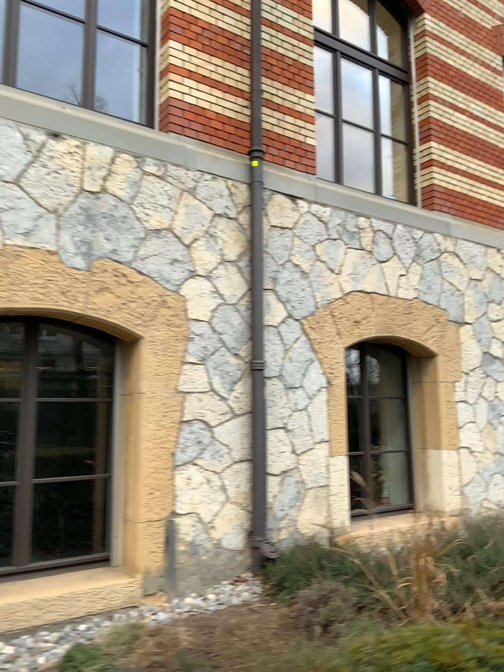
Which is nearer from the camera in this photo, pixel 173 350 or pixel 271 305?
pixel 173 350

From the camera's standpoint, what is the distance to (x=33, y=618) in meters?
3.59

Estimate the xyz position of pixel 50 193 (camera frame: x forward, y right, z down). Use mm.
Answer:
(3941, -1341, -945)

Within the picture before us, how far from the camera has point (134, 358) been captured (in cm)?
427

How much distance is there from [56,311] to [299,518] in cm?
258

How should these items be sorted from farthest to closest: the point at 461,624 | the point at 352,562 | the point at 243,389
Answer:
the point at 243,389
the point at 352,562
the point at 461,624

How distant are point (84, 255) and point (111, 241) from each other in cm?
24

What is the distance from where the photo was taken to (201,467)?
14.4ft

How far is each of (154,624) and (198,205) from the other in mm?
2960

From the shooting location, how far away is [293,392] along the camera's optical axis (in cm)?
500

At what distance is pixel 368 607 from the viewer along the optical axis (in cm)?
363

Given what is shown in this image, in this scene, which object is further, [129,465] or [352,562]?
[129,465]

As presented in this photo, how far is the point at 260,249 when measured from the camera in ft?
15.9

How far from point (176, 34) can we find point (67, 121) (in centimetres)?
137

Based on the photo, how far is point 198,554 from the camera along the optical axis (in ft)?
14.1

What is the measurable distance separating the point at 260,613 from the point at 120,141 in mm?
3370

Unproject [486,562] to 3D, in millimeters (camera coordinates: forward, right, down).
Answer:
(3695, 1450, 1403)

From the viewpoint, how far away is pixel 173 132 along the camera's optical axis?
4.71m

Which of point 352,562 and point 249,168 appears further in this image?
point 249,168

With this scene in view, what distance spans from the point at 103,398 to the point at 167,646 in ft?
5.74

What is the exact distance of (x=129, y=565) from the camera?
4151 mm

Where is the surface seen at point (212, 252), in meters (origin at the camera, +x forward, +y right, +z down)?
(4.66, -0.31, -0.65)

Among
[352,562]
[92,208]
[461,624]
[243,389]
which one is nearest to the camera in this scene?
[461,624]
